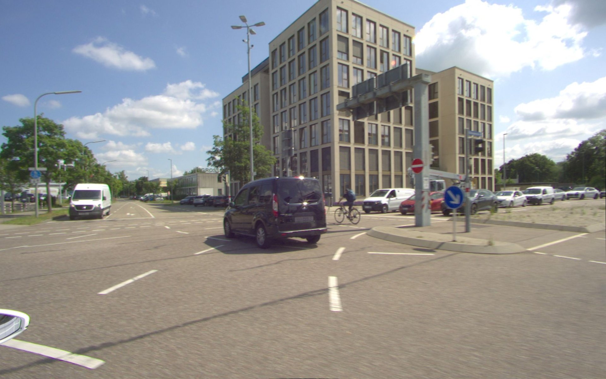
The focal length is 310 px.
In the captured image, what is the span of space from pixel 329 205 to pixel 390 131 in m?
41.0

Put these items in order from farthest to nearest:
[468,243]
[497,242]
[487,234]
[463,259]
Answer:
[487,234] > [497,242] > [468,243] > [463,259]

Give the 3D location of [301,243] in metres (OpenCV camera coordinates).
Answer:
(-0.06, 1.41, 9.39)

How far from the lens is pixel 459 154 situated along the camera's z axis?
5665cm

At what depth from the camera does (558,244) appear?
8981mm

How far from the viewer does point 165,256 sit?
7552 mm

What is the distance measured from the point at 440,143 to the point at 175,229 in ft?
183

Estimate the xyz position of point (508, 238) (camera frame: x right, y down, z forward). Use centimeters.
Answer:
(662, 134, 1000)

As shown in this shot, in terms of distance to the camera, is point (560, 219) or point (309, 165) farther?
point (309, 165)

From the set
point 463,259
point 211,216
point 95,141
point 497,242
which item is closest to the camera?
point 463,259

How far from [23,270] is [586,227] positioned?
16918 mm

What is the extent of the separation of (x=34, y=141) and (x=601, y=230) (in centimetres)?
3480

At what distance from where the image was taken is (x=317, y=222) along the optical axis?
8050 millimetres

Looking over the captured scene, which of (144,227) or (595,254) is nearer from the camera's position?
(595,254)

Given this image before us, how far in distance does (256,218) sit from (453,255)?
16.5ft

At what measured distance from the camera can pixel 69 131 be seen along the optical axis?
1002 inches

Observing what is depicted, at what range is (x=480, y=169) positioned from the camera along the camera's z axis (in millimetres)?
61209

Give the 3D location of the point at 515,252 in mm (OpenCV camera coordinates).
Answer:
(5094, 1324, 7451)

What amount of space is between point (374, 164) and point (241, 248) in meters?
38.1

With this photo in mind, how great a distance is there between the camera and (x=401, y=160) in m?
47.7

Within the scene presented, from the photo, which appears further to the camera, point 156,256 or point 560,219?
point 560,219

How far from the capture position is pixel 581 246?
8.69 metres

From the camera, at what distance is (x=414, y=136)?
49290mm
